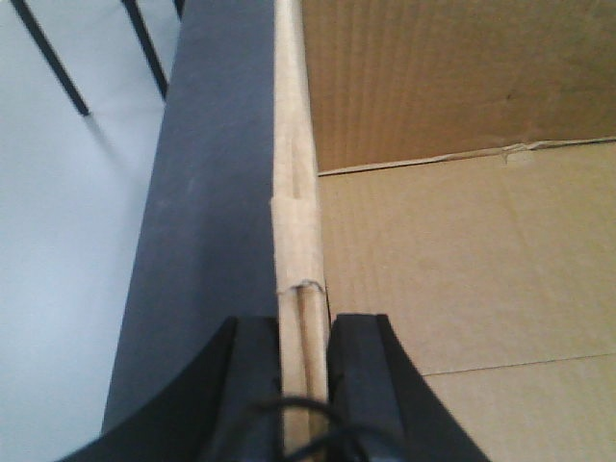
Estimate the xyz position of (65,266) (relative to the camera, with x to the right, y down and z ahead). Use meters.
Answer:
(-0.808, 0.197, 1.678)

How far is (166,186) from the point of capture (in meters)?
0.55

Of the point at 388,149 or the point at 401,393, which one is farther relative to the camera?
the point at 388,149

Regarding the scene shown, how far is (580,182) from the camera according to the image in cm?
33.1

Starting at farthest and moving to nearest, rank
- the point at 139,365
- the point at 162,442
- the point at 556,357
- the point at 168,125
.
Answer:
the point at 168,125 > the point at 139,365 > the point at 556,357 > the point at 162,442

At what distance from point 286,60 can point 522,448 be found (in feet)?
0.79

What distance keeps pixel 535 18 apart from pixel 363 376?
230 millimetres

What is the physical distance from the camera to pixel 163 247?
1.669 ft

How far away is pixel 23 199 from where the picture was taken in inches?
72.14

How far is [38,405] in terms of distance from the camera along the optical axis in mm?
1442

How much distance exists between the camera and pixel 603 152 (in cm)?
34.1

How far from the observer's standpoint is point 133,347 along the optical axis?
45.4cm

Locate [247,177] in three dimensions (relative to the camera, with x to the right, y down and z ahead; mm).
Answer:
(-49, -33, 480)

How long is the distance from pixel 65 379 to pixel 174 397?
1.64 meters

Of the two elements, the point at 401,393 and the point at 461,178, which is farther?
the point at 461,178

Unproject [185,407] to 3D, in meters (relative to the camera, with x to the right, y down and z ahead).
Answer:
(-0.017, 0.030, 0.073)

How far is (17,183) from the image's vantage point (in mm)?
1876

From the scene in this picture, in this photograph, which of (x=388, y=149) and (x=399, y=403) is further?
(x=388, y=149)

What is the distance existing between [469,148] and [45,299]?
1641 mm

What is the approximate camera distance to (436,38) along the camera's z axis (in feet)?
0.81

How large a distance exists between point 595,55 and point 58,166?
199.1 cm

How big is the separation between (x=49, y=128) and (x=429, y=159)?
205.7 cm

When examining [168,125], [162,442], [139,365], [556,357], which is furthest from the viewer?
[168,125]
